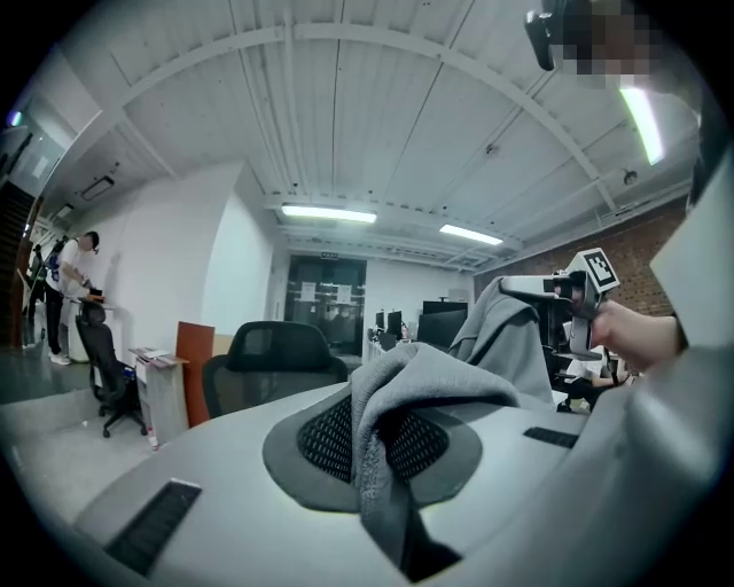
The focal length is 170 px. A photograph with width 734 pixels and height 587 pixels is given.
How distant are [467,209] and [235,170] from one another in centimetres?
321.1

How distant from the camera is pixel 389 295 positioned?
167.99 inches

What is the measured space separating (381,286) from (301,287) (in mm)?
1962

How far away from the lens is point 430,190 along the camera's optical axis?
207.2 cm

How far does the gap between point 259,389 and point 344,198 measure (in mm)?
2591

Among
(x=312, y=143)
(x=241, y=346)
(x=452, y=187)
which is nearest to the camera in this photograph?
(x=241, y=346)

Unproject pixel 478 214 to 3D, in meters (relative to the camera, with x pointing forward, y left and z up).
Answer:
(2.417, -1.870, 1.326)

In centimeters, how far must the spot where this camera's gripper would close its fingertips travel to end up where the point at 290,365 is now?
54.5

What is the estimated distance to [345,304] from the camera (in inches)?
163.36

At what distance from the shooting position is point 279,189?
2129 millimetres

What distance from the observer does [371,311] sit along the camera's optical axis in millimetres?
4146

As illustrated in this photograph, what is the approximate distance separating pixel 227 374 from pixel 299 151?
7.107 feet

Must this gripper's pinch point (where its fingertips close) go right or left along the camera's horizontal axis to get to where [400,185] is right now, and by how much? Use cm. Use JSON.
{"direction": "right", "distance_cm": 45.6}

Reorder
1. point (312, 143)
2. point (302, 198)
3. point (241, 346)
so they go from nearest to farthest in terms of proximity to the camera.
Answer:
1. point (241, 346)
2. point (312, 143)
3. point (302, 198)

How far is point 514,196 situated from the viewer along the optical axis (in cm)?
180.8

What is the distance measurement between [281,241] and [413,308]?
3.498 meters

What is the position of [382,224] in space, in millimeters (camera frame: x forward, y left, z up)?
(3043, -310, 1306)

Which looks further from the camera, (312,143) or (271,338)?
(312,143)

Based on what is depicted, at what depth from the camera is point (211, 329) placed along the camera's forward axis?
1195mm

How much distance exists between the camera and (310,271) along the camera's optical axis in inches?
162.24

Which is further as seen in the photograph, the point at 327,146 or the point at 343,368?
the point at 327,146

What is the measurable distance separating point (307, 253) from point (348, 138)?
3.087 m

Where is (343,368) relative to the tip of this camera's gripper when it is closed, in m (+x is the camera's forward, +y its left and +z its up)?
(0.486, 0.088, -0.214)

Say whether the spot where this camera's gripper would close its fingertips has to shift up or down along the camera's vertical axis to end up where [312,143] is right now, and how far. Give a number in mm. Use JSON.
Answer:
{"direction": "up", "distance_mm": 1649}

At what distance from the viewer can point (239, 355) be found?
1.533 ft

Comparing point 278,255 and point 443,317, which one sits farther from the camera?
point 278,255

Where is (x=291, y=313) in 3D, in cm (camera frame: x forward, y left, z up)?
(389.8, 174.0, -44.1)
